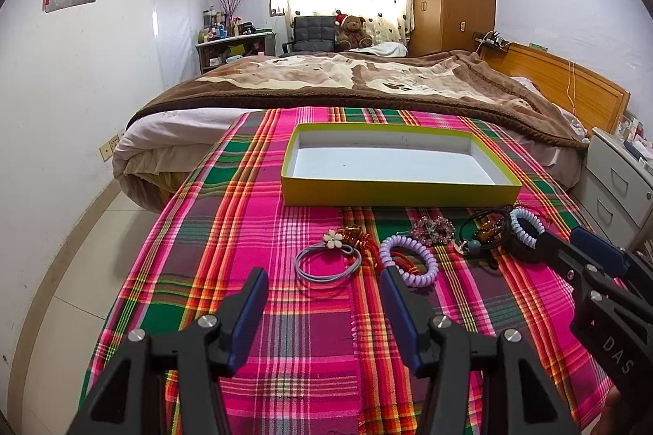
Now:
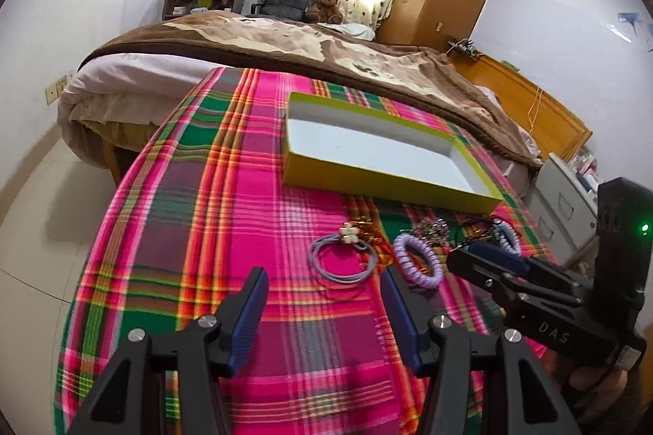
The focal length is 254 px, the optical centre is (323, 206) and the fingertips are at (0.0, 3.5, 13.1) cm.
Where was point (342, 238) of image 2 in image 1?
[326, 244]
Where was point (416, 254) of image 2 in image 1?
[409, 254]
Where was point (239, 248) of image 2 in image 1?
[240, 259]
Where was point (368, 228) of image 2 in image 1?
[356, 234]
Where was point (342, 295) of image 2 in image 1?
[322, 294]
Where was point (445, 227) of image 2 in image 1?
[449, 224]
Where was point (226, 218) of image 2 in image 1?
[234, 237]
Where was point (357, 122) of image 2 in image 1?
[368, 139]
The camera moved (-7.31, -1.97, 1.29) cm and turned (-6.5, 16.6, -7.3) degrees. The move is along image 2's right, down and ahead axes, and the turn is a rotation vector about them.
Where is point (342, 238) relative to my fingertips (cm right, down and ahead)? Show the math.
In image 1: (326, 244)
Lens distortion: small
With the camera's turn undone = (326, 244) rotated by (6.5, -16.6, 7.3) degrees = (248, 211)
Disparity in x = 248 - 342 = -94 px
Pixels from centre = 248 - 323 = -75 px
Depth = (focal length * move right - pixels from centre * move ahead) / disparity = (254 * (-7.31) - (-75) * 1.29) / (-94) = (-1856.74 - (-96.75)) / (-94) = -1759.99 / (-94) = 18.7 cm
Right of the camera = (x - centre x) * depth / focal length = (342 - 323) * 18.7 / 254 = 1.4 cm
Down from the camera = (y - centre y) * depth / focal length = (238 - 206) * 18.7 / 254 = 2.4 cm
Offset = (right, down, depth) - fingertips = (1.4, 2.4, 18.7) - (0.0, 3.5, 13.1) = (1.4, -1.1, 5.6) cm
Between the fingers? no
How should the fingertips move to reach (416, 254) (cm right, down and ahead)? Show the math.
In image 1: (409, 254)
Lens distortion: small
With the camera's turn undone = (409, 254) rotated by (6.5, -16.6, 7.3) degrees = (327, 228)
Disparity in x = 327 - 416 = -89 px
Pixels from centre = 327 - 323 = 4 px
Depth = (focal length * move right - pixels from centre * move ahead) / disparity = (254 * (-7.31) - 4 * 1.29) / (-89) = (-1856.74 - 5.16) / (-89) = -1861.9 / (-89) = 20.9 cm
Right of the camera ≈ 8.1 cm
Down from the camera ≈ 4.2 cm
Offset = (right, down, depth) - fingertips = (8.1, 4.2, 20.9) - (0.0, 3.5, 13.1) = (8.1, 0.7, 7.8) cm
Between the fingers? no
